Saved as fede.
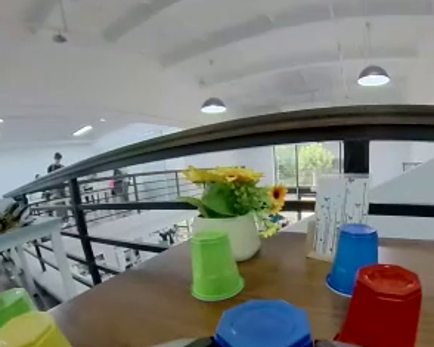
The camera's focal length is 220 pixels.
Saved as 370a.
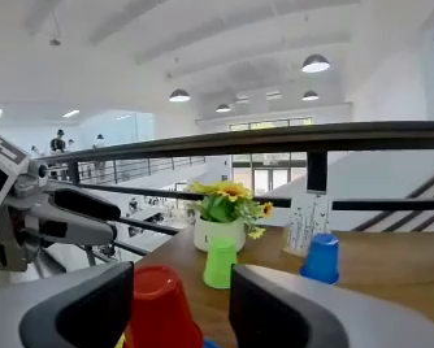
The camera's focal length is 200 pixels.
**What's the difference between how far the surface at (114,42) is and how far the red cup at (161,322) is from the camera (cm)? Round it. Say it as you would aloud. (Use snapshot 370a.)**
Three hundred thirty centimetres

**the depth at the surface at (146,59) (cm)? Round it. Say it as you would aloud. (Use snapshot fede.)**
Four hundred seventy-eight centimetres

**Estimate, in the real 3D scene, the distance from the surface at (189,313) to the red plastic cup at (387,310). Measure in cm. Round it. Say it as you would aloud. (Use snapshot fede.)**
Twenty-one centimetres

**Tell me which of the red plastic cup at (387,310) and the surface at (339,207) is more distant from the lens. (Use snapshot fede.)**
The surface at (339,207)

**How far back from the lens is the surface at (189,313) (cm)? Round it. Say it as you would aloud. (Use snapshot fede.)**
Twenty-two centimetres

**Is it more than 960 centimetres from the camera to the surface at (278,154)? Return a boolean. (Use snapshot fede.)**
False

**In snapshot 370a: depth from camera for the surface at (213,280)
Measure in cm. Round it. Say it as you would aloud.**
Thirty-four centimetres

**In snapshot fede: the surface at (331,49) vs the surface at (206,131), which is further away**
The surface at (331,49)

